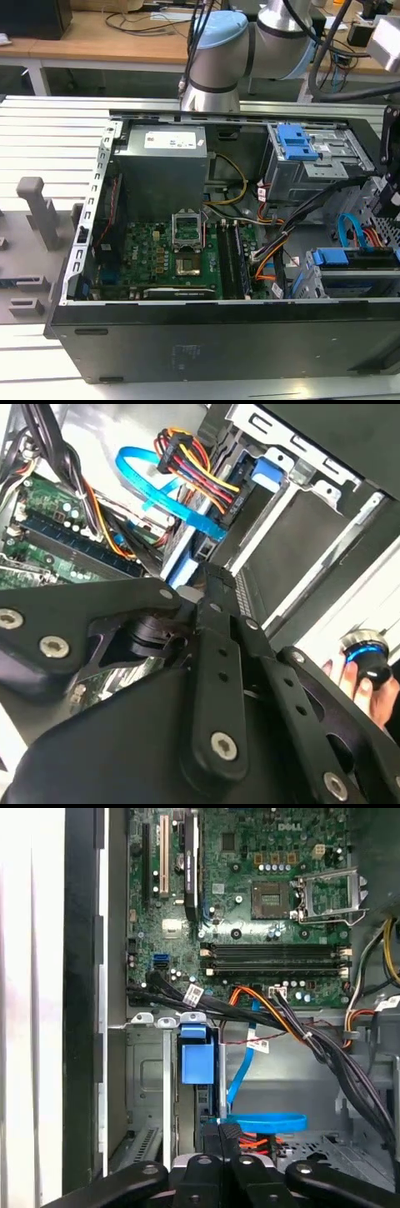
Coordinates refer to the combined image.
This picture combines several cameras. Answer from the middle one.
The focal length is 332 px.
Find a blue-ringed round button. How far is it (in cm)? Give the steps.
Location: (365, 655)
Edge pixels: (361, 629), (372, 685)
Apparent size = √((372 − 361)² + (685 − 629)²) = 57 px
Actual size ≈ 7.5 cm
Depth = focal length × actual size / apparent size = 332 × 7.5 / 57 = 43.7 cm
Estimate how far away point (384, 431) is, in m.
0.162
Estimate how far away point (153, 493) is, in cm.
20.4
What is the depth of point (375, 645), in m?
0.435
